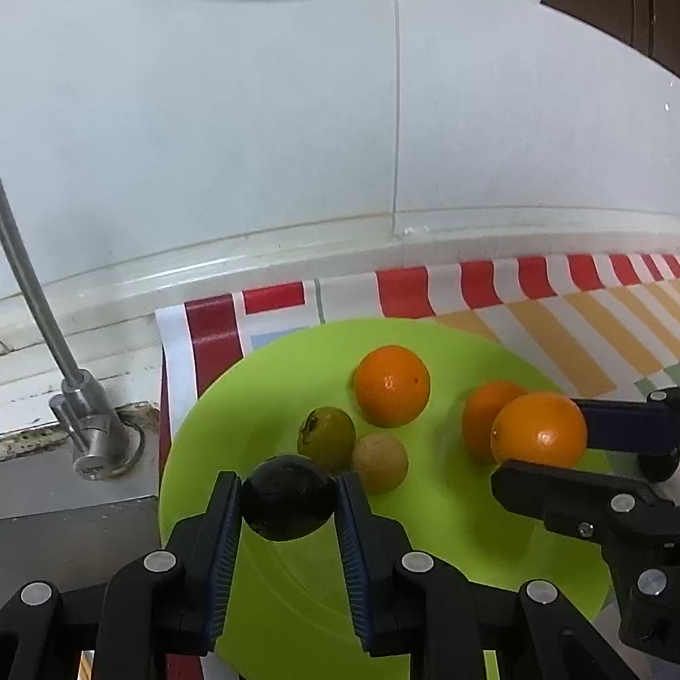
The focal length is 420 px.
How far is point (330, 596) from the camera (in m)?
0.151
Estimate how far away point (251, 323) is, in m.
0.277
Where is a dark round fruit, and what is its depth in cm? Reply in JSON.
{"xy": [290, 497], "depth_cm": 10.8}
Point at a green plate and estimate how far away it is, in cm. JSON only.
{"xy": [290, 638], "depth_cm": 13.2}
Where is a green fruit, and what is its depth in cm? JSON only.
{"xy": [327, 433], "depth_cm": 18.3}
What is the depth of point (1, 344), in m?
0.251
